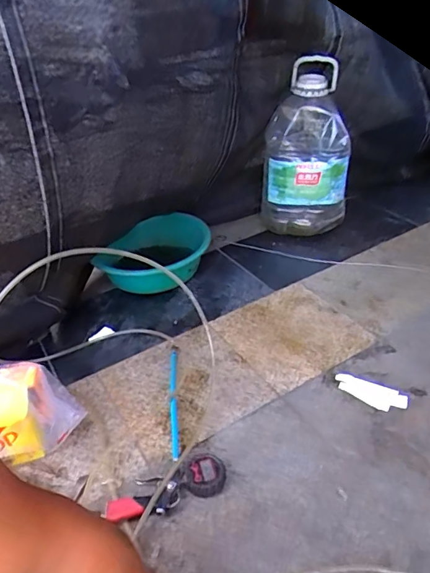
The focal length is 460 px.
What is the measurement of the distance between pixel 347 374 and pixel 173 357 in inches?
15.46

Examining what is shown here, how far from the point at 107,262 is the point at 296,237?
0.65 meters

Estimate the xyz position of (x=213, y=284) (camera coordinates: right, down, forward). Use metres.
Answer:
(-0.004, -0.004, 1.318)

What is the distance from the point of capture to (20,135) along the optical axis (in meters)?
0.72

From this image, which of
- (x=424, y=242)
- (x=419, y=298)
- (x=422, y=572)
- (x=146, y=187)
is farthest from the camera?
(x=424, y=242)

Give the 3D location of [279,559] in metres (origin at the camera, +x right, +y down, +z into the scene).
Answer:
(0.099, 0.417, 0.697)

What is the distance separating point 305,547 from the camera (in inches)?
27.95

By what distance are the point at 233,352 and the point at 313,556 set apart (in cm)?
46.9

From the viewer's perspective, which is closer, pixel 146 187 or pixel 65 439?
pixel 65 439

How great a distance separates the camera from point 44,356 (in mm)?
1092

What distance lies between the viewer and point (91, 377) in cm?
103.6

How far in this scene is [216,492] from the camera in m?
0.78

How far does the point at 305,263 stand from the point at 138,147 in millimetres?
698

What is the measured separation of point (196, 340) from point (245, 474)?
0.37 m

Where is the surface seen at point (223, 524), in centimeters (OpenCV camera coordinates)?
(1.5, 39.2, 75.2)

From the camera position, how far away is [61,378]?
1.02 metres

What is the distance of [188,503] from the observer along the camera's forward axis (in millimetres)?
780

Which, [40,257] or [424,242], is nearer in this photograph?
[40,257]

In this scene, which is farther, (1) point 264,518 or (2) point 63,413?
(2) point 63,413

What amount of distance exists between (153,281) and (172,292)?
7.7 centimetres

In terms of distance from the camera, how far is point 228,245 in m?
1.48

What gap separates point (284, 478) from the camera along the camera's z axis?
805 mm

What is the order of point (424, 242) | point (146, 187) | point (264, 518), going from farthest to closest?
point (424, 242)
point (146, 187)
point (264, 518)
